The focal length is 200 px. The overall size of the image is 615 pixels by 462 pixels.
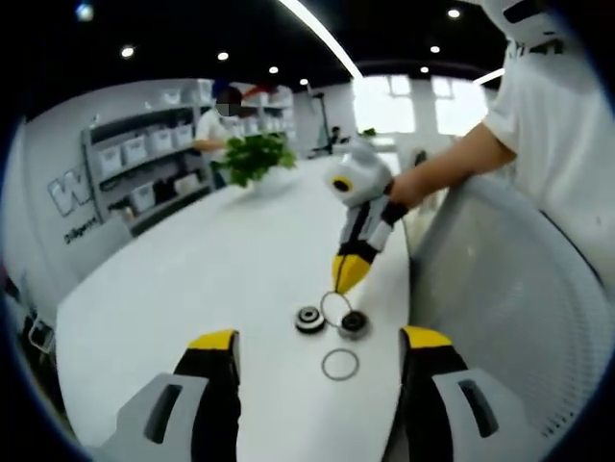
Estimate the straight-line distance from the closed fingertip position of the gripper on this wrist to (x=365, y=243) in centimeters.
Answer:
13.9

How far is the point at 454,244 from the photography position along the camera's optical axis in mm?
260

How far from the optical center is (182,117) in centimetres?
197.5

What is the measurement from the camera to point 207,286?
37.9 centimetres

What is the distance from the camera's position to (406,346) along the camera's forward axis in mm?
84

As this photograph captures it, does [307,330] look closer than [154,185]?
Yes

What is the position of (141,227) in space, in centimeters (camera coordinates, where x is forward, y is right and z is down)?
(182.3, -209.3, -9.9)

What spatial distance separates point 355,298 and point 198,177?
119.01 inches

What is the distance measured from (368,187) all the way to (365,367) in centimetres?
21.8

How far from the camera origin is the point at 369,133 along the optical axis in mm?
3646

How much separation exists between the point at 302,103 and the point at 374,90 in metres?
1.85

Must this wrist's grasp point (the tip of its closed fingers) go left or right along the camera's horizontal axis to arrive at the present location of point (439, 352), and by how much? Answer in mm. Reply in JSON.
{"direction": "right", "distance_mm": 54}

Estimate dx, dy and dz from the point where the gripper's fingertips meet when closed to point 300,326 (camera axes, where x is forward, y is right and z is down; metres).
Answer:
(0.136, -0.022, 0.062)

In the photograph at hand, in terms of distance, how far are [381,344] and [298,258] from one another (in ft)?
0.83

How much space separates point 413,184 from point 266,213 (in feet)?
1.77

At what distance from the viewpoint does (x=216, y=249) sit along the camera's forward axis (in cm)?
51.9

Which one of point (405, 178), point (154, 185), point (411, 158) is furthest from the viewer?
point (154, 185)

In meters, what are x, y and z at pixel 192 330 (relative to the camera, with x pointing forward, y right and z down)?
(0.272, -0.204, 0.159)

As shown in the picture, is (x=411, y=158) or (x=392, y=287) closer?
(x=392, y=287)

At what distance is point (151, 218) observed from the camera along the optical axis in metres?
1.94

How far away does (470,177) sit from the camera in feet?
0.79

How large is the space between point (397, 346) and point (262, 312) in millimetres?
208

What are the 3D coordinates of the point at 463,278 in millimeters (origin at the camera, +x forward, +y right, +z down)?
(212, 196, 56)

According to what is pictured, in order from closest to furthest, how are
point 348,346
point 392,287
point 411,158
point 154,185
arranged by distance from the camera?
point 348,346
point 392,287
point 411,158
point 154,185

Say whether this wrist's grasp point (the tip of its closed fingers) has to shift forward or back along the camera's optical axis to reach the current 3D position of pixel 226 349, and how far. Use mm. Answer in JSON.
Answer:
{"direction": "back", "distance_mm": 34}

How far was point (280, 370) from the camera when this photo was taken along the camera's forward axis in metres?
0.21

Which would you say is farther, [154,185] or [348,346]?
[154,185]
